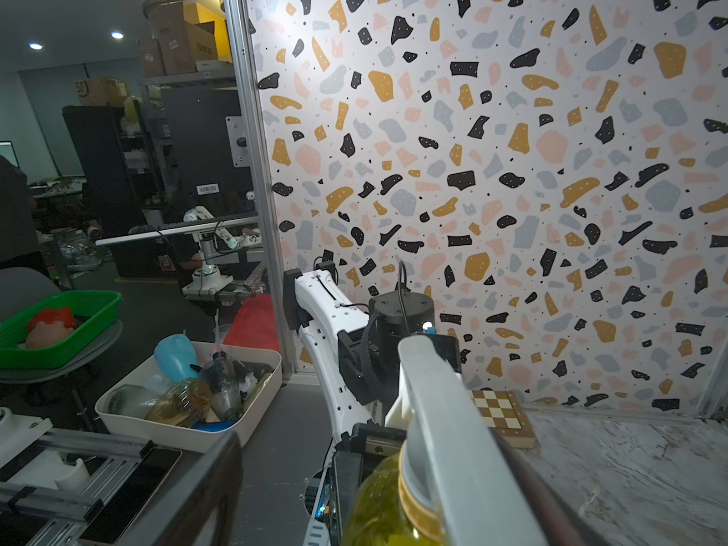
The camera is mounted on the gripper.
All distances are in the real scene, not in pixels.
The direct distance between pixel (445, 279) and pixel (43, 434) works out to 96 cm.
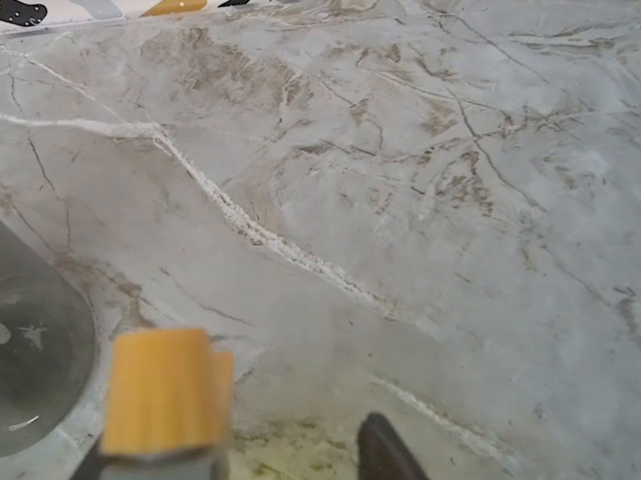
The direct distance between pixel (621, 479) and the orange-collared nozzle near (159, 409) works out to 24 cm.
